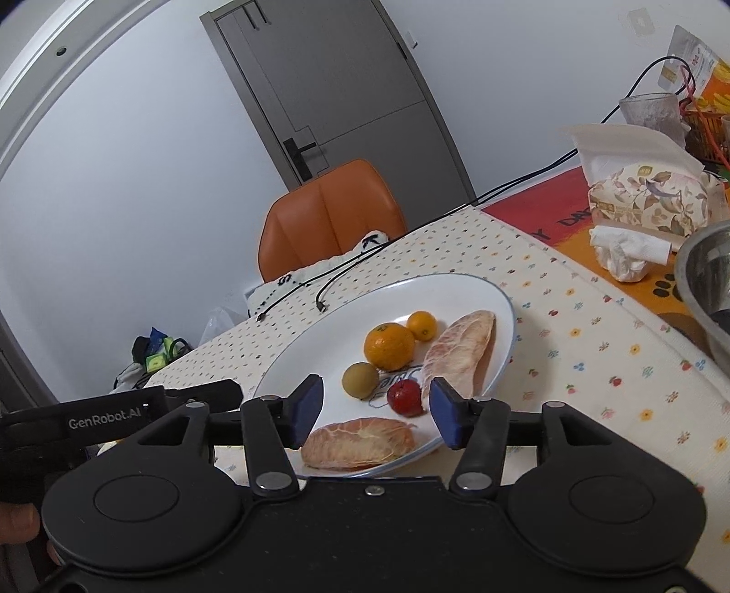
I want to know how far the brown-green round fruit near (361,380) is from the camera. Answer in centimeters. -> 24 centimeters.
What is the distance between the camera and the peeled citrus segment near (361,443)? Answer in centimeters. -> 18 centimeters.
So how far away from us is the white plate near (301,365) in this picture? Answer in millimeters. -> 295 millimeters.
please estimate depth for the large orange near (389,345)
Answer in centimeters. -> 25 centimeters.
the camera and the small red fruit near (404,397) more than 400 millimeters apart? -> No.
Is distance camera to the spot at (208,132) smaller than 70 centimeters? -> No.
